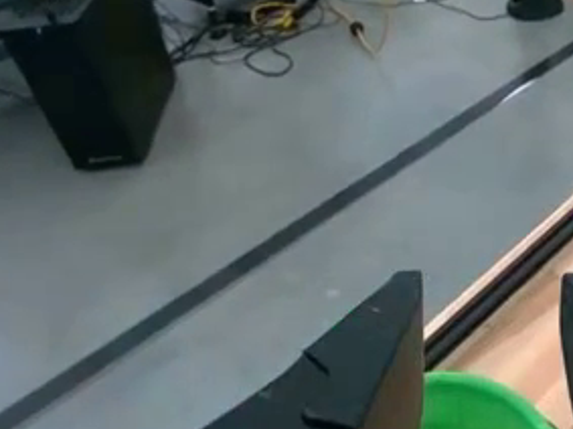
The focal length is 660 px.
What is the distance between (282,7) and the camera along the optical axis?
3.258 m

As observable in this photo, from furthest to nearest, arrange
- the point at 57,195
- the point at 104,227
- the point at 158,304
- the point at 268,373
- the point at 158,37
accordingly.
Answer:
1. the point at 158,37
2. the point at 57,195
3. the point at 104,227
4. the point at 158,304
5. the point at 268,373

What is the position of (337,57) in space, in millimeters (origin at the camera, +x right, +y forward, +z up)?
(225, 2867, 686)

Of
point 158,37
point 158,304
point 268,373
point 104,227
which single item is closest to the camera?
point 268,373

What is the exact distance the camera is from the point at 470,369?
0.612m

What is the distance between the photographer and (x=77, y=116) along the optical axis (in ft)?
7.940

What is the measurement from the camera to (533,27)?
8.883 feet

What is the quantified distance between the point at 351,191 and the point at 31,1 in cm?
127.6

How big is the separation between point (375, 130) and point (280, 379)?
2383 mm

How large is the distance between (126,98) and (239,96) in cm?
49.1

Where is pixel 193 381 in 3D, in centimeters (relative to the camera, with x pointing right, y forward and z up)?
(-22.2, 177.0, -42.1)

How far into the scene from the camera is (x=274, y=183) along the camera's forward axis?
2316 millimetres

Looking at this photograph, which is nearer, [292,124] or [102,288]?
[102,288]

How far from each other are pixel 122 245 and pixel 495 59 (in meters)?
1.578

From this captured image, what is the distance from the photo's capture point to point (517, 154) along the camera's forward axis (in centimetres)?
211.1

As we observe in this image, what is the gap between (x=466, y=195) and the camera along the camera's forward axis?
2028 mm

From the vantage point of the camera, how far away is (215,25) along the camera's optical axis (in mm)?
3260

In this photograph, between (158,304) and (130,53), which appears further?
(130,53)

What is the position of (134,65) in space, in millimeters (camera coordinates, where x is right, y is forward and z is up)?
(-536, 2556, 548)

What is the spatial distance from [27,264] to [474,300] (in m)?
1.900

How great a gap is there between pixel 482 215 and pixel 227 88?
134.6cm

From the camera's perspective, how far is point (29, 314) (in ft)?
6.937
